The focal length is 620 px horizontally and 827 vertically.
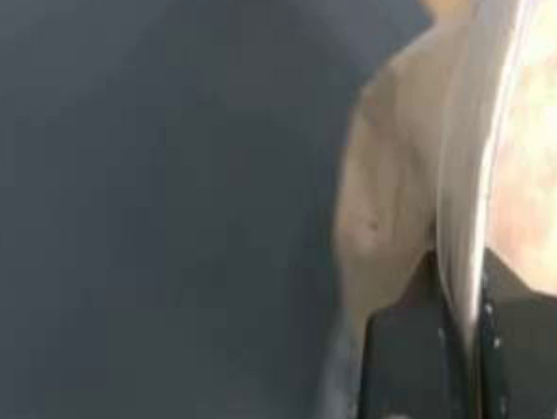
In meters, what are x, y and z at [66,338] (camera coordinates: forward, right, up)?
(0.157, -0.049, -0.023)

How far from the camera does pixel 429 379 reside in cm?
10.7

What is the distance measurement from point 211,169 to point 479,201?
4.36 inches

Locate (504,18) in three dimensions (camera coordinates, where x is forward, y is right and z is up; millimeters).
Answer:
(122, 47, 30)

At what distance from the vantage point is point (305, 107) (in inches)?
10.35

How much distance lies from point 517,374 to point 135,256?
111mm

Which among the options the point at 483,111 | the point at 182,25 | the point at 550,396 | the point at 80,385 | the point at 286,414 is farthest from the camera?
the point at 182,25

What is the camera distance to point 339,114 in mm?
279

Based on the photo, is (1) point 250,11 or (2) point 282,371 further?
(1) point 250,11

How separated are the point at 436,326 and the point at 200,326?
8.4 cm

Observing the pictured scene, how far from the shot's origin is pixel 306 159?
0.249 meters

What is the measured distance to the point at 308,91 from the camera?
0.881 ft

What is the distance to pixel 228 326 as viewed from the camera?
0.190 metres

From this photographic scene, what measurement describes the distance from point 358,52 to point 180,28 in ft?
0.376

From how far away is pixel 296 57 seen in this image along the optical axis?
27.4 cm

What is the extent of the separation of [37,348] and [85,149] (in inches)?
1.86

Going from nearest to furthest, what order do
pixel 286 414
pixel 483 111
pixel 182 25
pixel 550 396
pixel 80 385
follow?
pixel 550 396 < pixel 483 111 < pixel 80 385 < pixel 286 414 < pixel 182 25

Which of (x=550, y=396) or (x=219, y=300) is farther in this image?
(x=219, y=300)

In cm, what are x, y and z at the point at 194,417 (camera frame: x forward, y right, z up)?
(16.9, -2.1, -4.1)

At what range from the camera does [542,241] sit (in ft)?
0.606

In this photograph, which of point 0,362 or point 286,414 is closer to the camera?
point 0,362

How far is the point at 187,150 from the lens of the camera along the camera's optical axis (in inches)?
8.19

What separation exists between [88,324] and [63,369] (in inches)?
0.44
